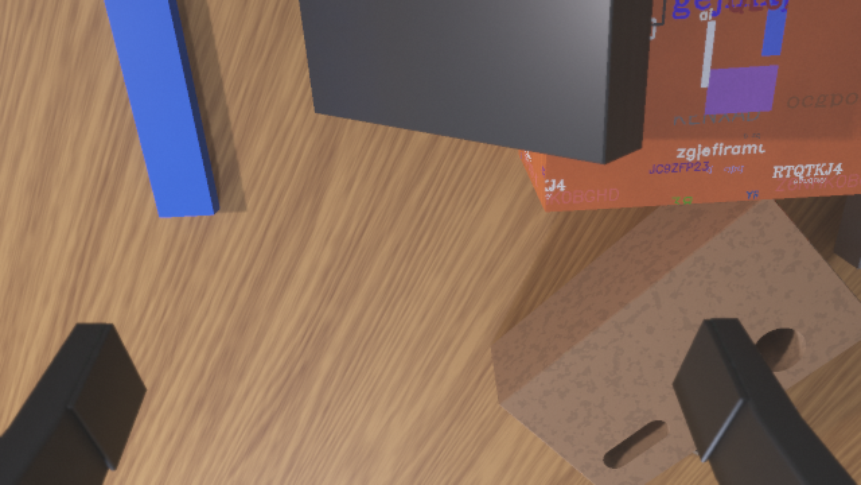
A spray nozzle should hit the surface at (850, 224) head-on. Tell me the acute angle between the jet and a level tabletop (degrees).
0°
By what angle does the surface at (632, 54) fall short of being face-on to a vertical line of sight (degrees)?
44°
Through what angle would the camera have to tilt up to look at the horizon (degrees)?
67°
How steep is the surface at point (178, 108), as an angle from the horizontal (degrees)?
0°
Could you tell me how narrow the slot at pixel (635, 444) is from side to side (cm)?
1.1 centimetres
